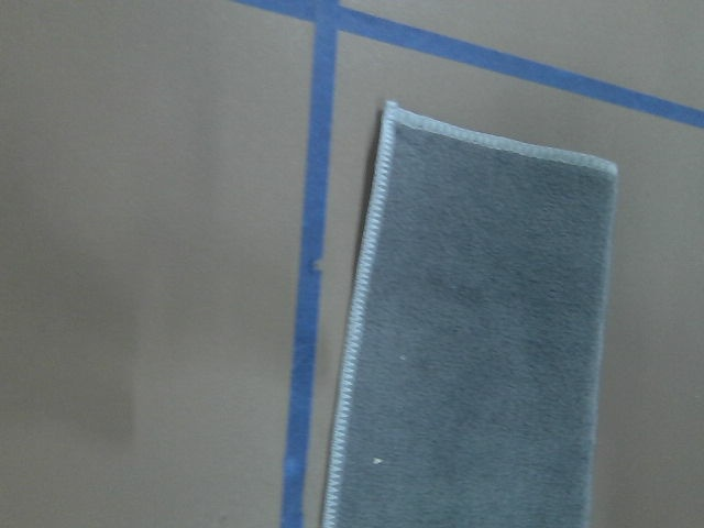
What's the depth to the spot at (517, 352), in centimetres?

Close to 24.1 centimetres.

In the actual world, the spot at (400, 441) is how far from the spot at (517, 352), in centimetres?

7.0 centimetres

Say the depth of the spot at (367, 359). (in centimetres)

That's 21.9 centimetres.

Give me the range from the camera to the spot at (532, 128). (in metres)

0.250 metres from the camera.

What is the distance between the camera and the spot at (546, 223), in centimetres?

The camera is 24.7 centimetres from the spot at (546, 223).

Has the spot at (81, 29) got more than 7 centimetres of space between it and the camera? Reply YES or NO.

YES

